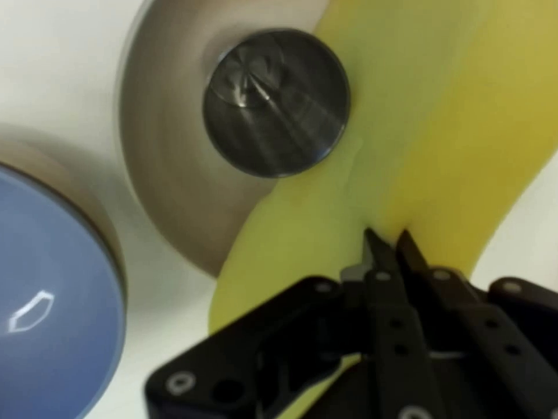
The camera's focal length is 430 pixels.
depth of the spot at [515, 259]
A rough figure will do.
Answer: The camera is 381 mm from the spot at [515, 259].
quick q: the glossy blue bowl at [27, 279] farther from cam than the spot at [329, 199]? Answer yes or no.
Answer: yes
How far from the camera would you say the spot at [244, 397] is? A rough figure will do.
Answer: The camera is 87 mm from the spot at [244, 397].
Taking 130 mm as the threshold, is the spot at [267, 190] beyond it from the camera? Answer yes or no.
Answer: yes
Is the separation between the spot at [226, 230] and the camera under 200 mm? Answer yes or no.
Answer: no
